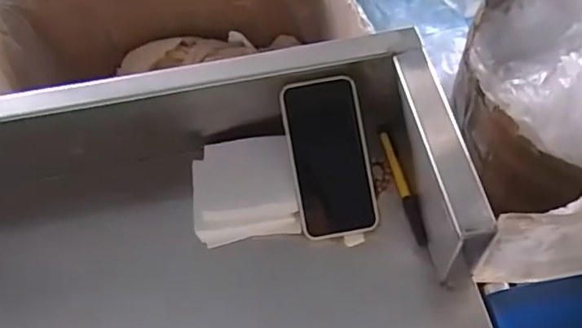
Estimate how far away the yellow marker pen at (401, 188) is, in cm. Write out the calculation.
Edges: (386, 132), (425, 246)
Physical size parallel to the image plane ≈ 12.3 cm
Size in the image = √((425 - 386)² + (246 - 132)²) = 120 px
Focal length ≈ 560 px
Depth = focal length · physical size / size in the image = 560 · 12.3 / 120 = 57.4 cm
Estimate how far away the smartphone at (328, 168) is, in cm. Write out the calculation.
Edges: (315, 80), (344, 236)
Physical size parallel to the image plane ≈ 15.6 cm
Size in the image = √((344 - 315)² + (236 - 80)²) = 159 px
Depth = focal length · physical size / size in the image = 560 · 15.6 / 159 = 54.9 cm
